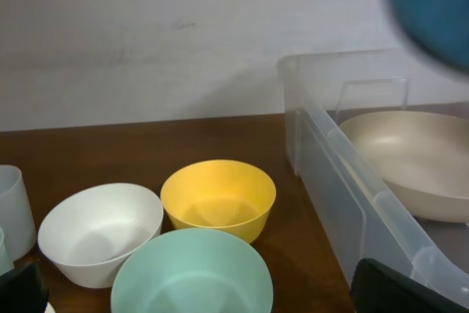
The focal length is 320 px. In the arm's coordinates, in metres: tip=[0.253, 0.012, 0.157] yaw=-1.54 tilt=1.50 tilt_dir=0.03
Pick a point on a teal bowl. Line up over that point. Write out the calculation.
Teal bowl: pixel (191, 296)
Spot straight below the gripper: below the image
Offset right in the image ~ -0.019 m
Offset up in the image ~ 0.119 m
Image right, in the arm's axes = (cos(yaw), sin(yaw)) = (cos(-1.54), sin(-1.54)) = (0.031, -1.000)
Image up, in the arm's axes = (-sin(yaw), cos(yaw)) = (1.000, 0.031)
Move = offset right * image right + offset up * image up = -0.019 * (0.031, -1.000) + 0.119 * (1.000, 0.031) = (0.118, 0.023) m
Target = tip + move = (0.253, 0.012) + (0.118, 0.023) = (0.371, 0.035) m
Length of the move = sqrt(0.118**2 + 0.023**2) = 0.120 m
Lined up already (within 0.02 m)? 0.120 >= 0.02, so no
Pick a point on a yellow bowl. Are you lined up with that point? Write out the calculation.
Yellow bowl: pixel (219, 192)
Spot straight below the gripper: below the image
Offset right in the image ~ 0.012 m
Offset up in the image ~ 0.261 m
Image right, in the arm's axes = (cos(yaw), sin(yaw)) = (cos(-1.54), sin(-1.54)) = (0.031, -1.000)
Image up, in the arm's axes = (-sin(yaw), cos(yaw)) = (1.000, 0.031)
Move = offset right * image right + offset up * image up = 0.012 * (0.031, -1.000) + 0.261 * (1.000, 0.031) = (0.261, -0.004) m
Target = tip + move = (0.253, 0.012) + (0.261, -0.004) = (0.514, 0.008) m
Length of the move = sqrt(0.261**2 + (-0.004)**2) = 0.261 m
Lined up (within 0.02 m)? 0.261 >= 0.02, so no
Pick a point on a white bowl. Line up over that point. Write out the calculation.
White bowl: pixel (105, 221)
Spot straight below the gripper: below the image
Offset right in the image ~ -0.119 m
Offset up in the image ~ 0.218 m
Image right, in the arm's axes = (cos(yaw), sin(yaw)) = (cos(-1.54), sin(-1.54)) = (0.031, -1.000)
Image up, in the arm's axes = (-sin(yaw), cos(yaw)) = (1.000, 0.031)
Move = offset right * image right + offset up * image up = -0.119 * (0.031, -1.000) + 0.218 * (1.000, 0.031) = (0.214, 0.126) m
Target = tip + move = (0.253, 0.012) + (0.214, 0.126) = (0.467, 0.138) m
Length of the move = sqrt(0.214**2 + 0.126**2) = 0.248 m
Lined up already (within 0.02 m)? 0.248 >= 0.02, so no
